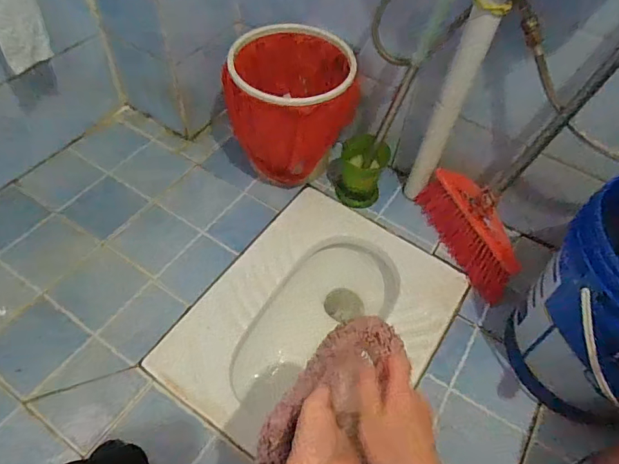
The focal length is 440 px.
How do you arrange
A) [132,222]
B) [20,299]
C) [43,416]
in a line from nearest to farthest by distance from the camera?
[43,416]
[20,299]
[132,222]

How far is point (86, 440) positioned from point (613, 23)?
104.7 centimetres

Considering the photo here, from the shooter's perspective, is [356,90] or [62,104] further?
[62,104]

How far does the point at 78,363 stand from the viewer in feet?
2.60

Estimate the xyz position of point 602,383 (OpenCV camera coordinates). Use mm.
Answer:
(410, 212, 625)

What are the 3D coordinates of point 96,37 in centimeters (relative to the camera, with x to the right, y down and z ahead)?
(-49.9, -45.6, 104.0)

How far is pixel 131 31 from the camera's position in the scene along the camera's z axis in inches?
38.23

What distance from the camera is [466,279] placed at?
951 millimetres

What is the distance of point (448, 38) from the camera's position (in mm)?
762

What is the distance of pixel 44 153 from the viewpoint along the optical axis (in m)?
1.05

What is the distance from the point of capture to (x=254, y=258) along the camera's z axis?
95.5cm

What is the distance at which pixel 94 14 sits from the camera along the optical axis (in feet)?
3.29

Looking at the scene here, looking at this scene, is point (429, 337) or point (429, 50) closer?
point (429, 50)

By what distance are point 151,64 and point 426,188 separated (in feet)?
2.25

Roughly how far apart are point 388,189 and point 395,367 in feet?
2.39

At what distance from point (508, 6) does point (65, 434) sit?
973mm

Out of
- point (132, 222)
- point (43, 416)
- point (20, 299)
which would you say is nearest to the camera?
point (43, 416)

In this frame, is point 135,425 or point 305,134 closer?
point 135,425

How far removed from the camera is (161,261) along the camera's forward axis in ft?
3.06

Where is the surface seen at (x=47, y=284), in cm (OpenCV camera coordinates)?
(-52.4, 10.6, 88.8)

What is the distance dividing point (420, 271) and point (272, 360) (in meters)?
0.37

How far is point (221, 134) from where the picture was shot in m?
1.16

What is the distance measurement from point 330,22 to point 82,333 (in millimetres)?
788
